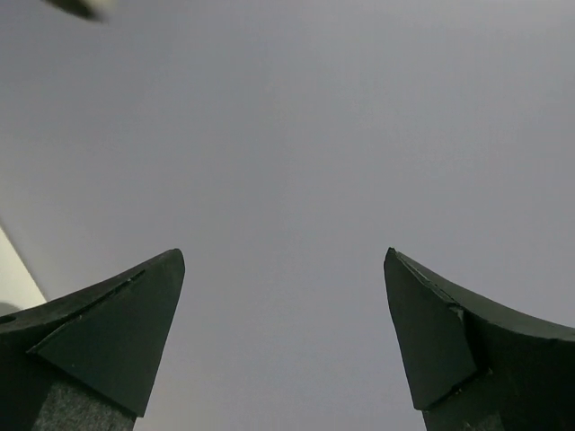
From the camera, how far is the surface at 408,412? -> 63 centimeters.
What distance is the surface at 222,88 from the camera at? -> 60 centimeters.
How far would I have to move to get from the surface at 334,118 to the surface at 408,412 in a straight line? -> 54 centimeters.
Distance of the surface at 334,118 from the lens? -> 61 centimeters.
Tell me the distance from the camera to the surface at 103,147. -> 59 centimeters.
